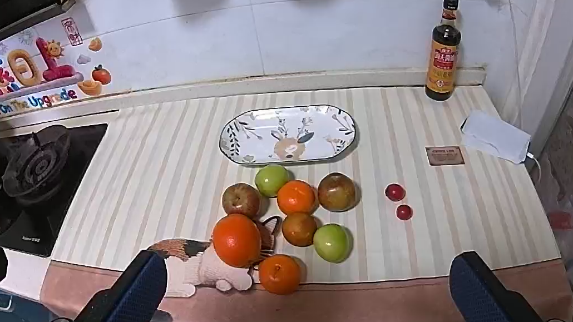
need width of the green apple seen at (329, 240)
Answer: 5.5 centimetres
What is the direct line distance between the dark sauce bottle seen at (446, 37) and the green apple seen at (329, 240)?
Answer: 47.1 centimetres
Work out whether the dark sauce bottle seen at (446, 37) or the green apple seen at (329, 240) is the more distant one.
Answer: the dark sauce bottle
